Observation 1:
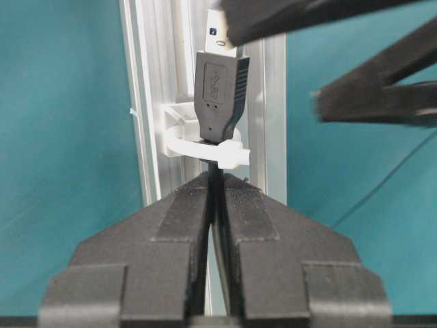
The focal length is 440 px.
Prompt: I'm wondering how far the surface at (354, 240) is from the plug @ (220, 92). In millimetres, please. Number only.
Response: 164

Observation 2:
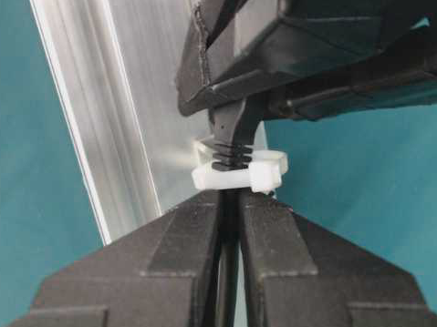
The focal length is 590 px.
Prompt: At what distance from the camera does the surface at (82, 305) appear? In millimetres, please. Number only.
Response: 77

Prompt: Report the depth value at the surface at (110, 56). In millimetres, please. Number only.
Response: 180

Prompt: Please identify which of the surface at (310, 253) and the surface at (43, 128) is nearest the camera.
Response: surface at (310, 253)

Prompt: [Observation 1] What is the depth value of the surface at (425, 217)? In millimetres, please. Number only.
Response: 289

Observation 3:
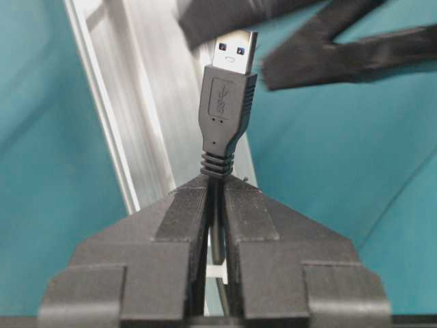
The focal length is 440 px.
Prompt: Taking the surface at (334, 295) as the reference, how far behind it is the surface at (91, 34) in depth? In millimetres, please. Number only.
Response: 106

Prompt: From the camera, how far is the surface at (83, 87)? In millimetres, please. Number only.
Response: 204

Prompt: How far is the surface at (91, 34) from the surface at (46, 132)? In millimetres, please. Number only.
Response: 51

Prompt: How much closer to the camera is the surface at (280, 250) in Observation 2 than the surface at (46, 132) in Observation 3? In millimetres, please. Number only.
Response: 101

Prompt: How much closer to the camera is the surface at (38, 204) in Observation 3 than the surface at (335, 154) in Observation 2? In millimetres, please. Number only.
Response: 42

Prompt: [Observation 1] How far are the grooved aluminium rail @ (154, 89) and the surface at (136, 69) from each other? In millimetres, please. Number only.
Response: 16

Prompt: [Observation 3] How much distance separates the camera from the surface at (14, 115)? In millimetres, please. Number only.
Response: 194

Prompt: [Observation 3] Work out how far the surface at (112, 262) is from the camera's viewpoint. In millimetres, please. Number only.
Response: 77

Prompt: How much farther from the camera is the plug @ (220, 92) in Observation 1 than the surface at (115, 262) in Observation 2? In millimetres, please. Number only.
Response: 50

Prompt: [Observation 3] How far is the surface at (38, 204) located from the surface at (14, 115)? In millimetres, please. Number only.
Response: 41

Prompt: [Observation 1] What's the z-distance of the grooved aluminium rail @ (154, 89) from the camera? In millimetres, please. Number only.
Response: 167

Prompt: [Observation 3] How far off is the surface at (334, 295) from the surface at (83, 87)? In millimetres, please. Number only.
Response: 166

